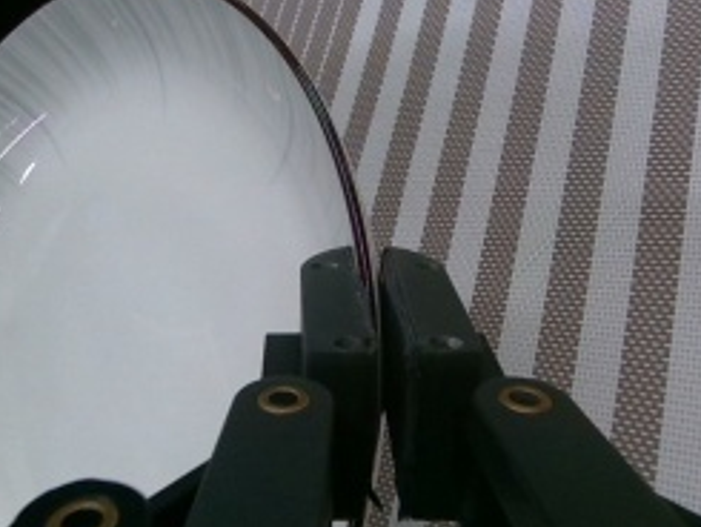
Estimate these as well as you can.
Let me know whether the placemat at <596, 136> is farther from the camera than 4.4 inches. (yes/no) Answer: yes
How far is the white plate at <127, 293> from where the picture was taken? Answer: 7.2 inches
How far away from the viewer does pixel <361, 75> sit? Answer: 10.3 inches
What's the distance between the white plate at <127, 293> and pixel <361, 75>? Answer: 5.5 inches
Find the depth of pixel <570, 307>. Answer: 7.2 inches
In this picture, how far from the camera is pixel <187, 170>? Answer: 6.7 inches
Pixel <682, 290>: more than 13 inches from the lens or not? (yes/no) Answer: no
